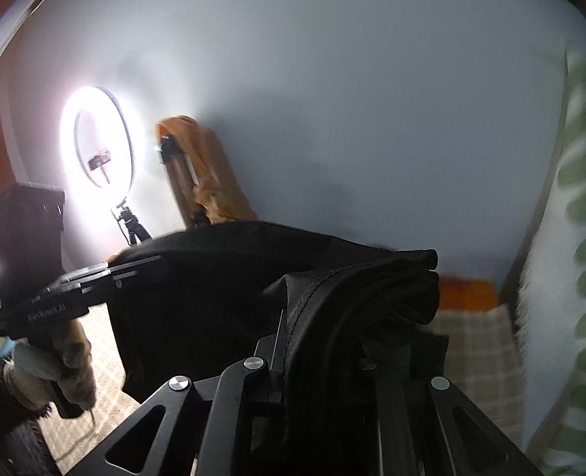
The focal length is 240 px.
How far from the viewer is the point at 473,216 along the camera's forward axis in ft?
0.90

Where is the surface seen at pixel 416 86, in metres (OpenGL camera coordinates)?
(0.140, 0.179, -0.215)

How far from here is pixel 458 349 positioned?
24.7 cm

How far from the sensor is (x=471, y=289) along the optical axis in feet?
1.06

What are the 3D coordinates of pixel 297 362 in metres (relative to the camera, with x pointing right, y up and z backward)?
(0.001, -0.036, -0.064)

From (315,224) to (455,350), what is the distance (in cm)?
28.6

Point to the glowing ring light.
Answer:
[100,136]

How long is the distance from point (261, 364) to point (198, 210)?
332 mm

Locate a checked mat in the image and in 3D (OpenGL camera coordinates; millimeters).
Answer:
(477, 342), at (254, -142, -240)

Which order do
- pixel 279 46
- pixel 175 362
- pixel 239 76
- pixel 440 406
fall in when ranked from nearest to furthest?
pixel 440 406 → pixel 175 362 → pixel 279 46 → pixel 239 76

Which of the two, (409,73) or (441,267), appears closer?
(409,73)

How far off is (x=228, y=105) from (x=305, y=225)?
0.22 metres

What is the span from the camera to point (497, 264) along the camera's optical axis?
0.970 feet

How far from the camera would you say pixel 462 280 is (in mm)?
342

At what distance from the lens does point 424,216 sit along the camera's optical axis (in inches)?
12.12

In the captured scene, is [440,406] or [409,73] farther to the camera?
[409,73]

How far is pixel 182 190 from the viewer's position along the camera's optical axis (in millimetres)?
340

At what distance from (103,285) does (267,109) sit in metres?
0.28

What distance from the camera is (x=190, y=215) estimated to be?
363 mm
